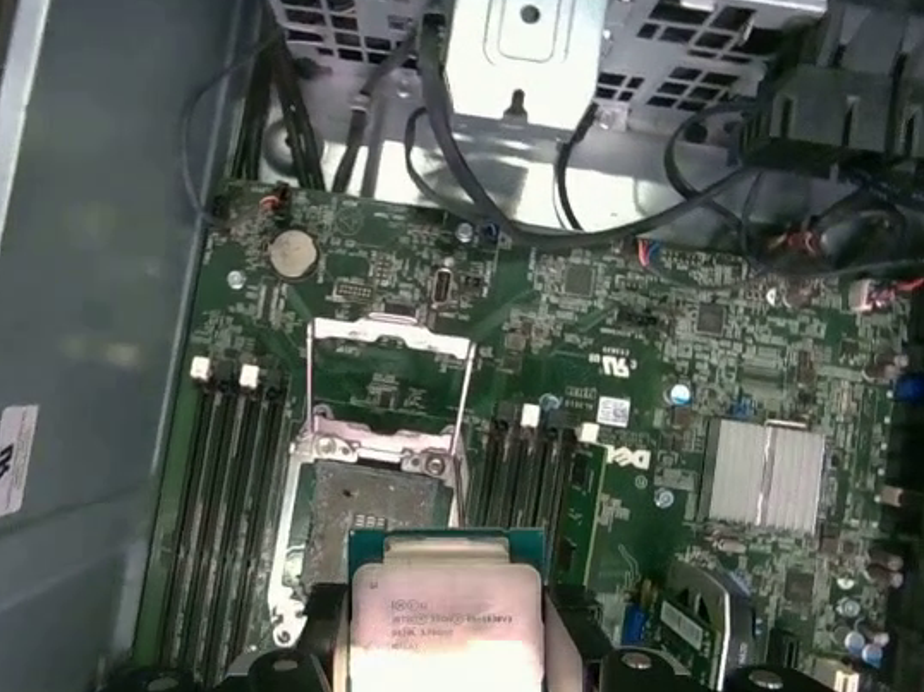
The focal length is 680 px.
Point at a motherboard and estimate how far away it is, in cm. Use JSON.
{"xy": [395, 368], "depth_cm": 29.2}
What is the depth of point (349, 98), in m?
0.315
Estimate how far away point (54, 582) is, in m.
0.218
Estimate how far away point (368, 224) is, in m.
0.296
